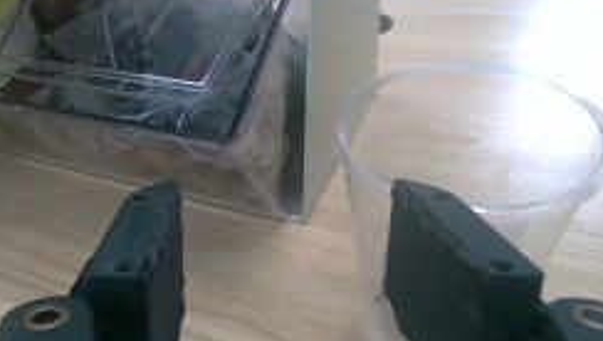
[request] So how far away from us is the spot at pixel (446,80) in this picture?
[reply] 17.5 centimetres
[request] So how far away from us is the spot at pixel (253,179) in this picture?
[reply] 21.8 centimetres
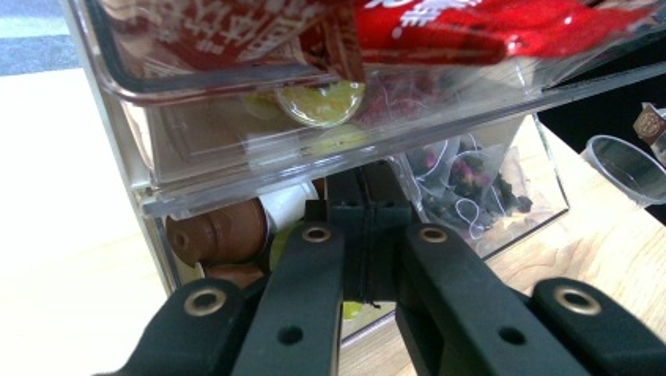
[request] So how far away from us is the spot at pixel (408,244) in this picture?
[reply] 7.6 centimetres
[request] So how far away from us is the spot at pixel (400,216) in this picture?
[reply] 8.7 centimetres
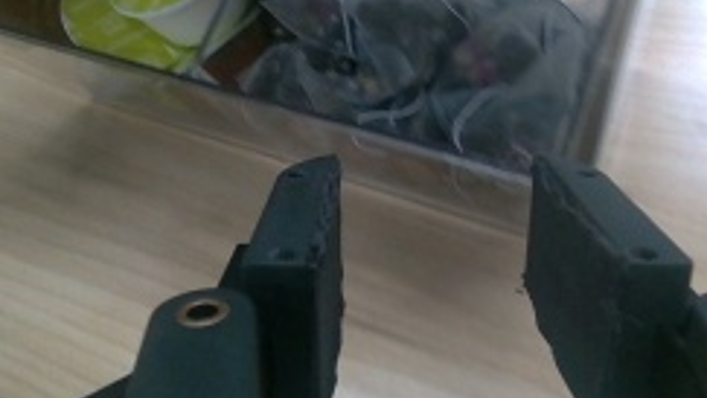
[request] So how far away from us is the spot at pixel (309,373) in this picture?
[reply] 7.8 centimetres
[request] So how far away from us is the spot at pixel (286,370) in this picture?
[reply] 7.9 centimetres
